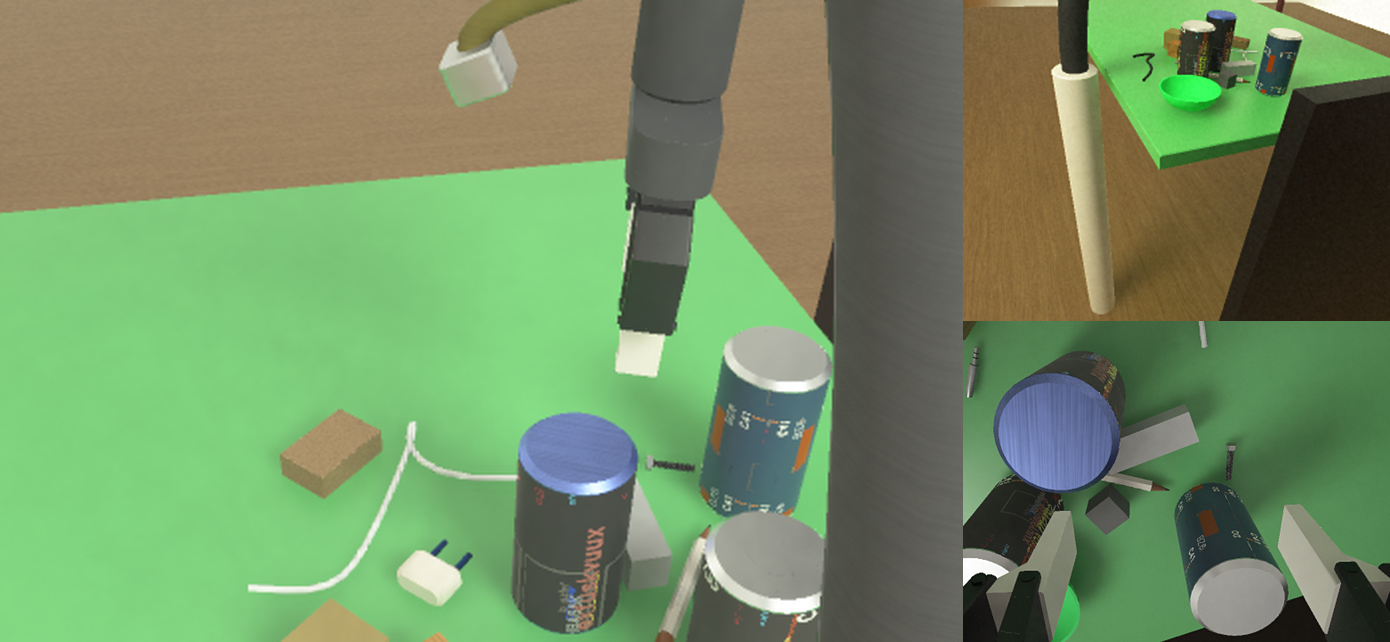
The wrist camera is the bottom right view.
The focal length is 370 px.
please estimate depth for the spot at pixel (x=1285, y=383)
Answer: approximately 0.311 meters
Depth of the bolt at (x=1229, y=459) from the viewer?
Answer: approximately 0.327 meters
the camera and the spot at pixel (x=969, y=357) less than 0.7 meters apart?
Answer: yes
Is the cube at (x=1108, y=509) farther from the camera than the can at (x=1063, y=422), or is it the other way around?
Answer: the cube
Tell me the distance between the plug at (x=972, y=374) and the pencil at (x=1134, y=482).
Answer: approximately 0.155 meters
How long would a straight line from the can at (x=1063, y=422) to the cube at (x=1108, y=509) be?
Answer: approximately 0.141 meters
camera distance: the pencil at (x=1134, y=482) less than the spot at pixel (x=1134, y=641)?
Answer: yes
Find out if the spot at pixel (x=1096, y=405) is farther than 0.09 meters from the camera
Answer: yes
